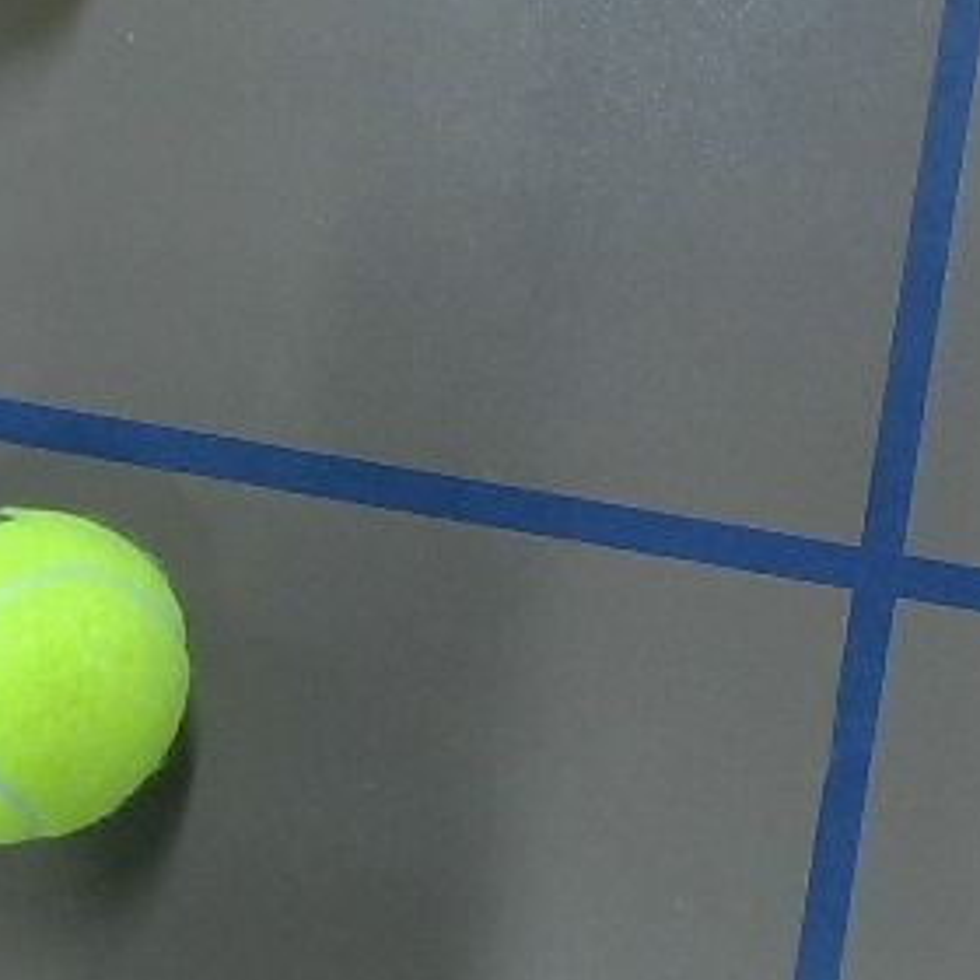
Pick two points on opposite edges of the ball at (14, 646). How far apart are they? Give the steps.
Real size ≈ 6.6 cm
Opposite edges: (14, 509), (14, 841)
Size in pixels = 841 − 509 = 332 px
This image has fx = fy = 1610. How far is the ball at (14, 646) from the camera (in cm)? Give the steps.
Depth = focal length × real size ÷ size in pixels = 1610 × 6.6 ÷ 332 = 32.0 cm
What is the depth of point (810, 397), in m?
0.383
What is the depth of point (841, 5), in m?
0.396
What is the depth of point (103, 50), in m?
0.392
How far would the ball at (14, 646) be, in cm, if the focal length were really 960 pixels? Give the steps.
Depth = focal length × real size ÷ size in pixels = 960 × 6.6 ÷ 332 = 19.1 cm
